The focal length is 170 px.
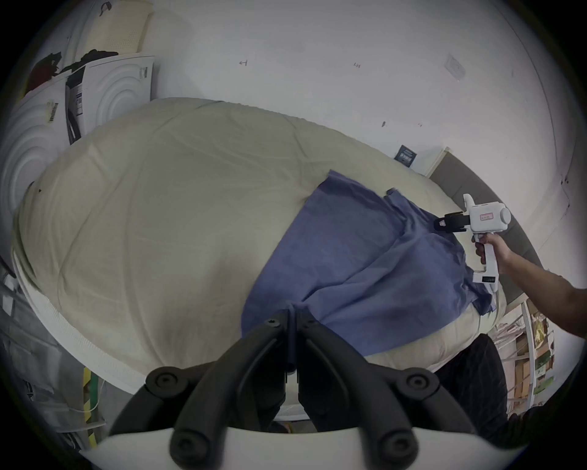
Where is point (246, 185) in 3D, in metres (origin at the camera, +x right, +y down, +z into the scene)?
(-0.079, -0.085, 0.279)

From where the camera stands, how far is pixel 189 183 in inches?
9.52

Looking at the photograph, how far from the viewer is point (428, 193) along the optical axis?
70.5 cm

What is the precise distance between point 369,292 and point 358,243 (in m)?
0.089

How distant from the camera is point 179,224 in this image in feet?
0.636

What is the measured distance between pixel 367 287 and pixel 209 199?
25.3cm

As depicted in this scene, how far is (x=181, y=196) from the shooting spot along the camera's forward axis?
221 millimetres

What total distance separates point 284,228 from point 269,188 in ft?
0.292

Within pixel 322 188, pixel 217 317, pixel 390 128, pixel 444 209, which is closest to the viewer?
pixel 217 317

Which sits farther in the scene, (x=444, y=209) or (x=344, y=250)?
(x=444, y=209)

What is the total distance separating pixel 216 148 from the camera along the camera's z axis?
33.2 cm

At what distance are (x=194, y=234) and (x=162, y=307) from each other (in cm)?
9.6

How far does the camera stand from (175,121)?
40.0 cm

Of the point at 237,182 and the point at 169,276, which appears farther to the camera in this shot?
the point at 237,182

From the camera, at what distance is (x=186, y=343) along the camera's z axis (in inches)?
4.76

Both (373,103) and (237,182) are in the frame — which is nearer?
(237,182)

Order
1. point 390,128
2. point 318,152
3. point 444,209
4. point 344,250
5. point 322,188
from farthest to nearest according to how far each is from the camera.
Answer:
point 390,128 > point 444,209 > point 318,152 > point 322,188 > point 344,250

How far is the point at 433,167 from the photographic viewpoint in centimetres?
105.9

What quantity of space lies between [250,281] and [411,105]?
4.606 ft

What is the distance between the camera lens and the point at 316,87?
77.9 cm

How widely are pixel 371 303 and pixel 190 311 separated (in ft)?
0.678

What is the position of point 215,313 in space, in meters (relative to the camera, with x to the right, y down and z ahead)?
(-0.078, 0.077, 0.149)

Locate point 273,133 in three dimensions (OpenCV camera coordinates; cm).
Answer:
(-6.5, -32.6, 49.2)
